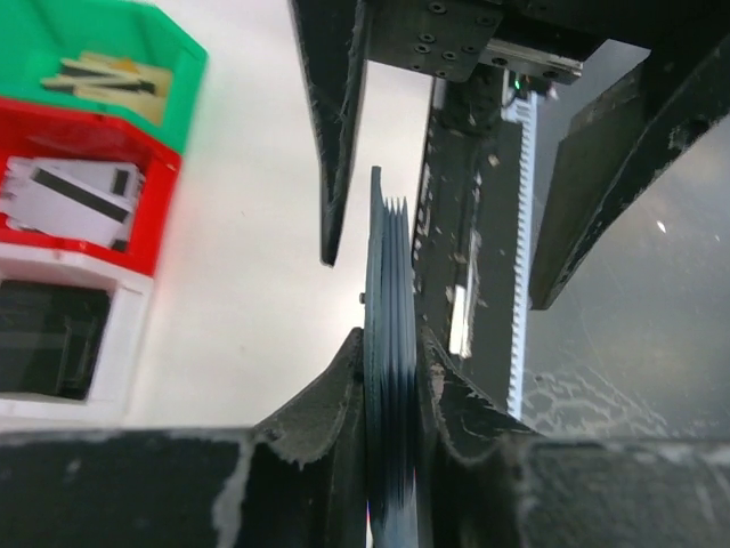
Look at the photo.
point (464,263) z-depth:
0.516m
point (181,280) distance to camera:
0.470m
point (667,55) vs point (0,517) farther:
point (667,55)
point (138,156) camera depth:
0.463m
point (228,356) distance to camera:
0.456m
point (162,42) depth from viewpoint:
0.491m
